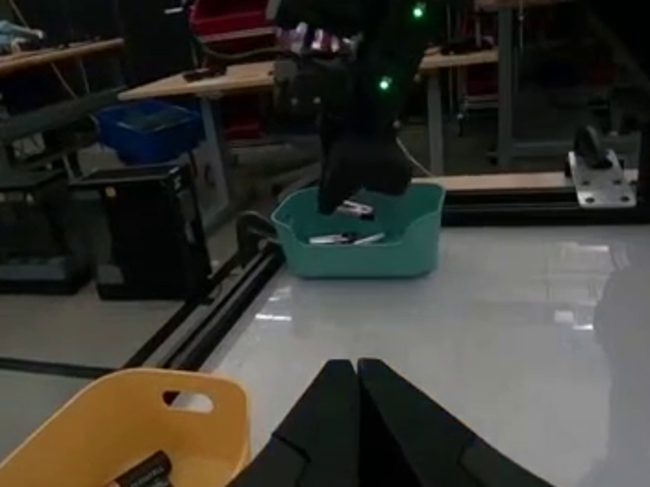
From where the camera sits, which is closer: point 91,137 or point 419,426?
point 419,426

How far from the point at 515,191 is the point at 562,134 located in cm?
264.6

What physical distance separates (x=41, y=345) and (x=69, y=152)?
166.6 cm

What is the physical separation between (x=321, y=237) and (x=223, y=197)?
288.2 centimetres

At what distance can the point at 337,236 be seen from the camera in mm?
615

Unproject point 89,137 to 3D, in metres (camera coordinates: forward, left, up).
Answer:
(3.784, 1.498, 0.670)

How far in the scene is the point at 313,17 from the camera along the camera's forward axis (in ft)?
1.496

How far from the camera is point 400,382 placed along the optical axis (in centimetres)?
9.2

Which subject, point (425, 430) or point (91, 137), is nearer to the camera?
point (425, 430)

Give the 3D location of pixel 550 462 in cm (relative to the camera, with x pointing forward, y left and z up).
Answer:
(31.8, -12.1, -11.7)

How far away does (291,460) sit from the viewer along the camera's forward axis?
0.066 meters

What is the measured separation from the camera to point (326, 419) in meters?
0.078

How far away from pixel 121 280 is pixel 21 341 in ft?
1.559

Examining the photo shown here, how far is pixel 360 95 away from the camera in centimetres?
48.2

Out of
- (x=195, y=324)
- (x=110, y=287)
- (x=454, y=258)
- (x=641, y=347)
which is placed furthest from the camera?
(x=110, y=287)

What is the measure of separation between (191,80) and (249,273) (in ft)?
9.374

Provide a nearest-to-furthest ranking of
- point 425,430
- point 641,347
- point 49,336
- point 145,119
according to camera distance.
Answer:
point 425,430 < point 641,347 < point 49,336 < point 145,119

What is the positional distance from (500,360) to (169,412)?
0.223 metres

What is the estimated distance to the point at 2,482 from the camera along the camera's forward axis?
26.6 centimetres

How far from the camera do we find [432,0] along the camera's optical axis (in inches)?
18.06

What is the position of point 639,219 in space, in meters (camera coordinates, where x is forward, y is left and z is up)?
(0.588, -0.300, 0.022)

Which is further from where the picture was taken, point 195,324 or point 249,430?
point 195,324

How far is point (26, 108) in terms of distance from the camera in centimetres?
365.5
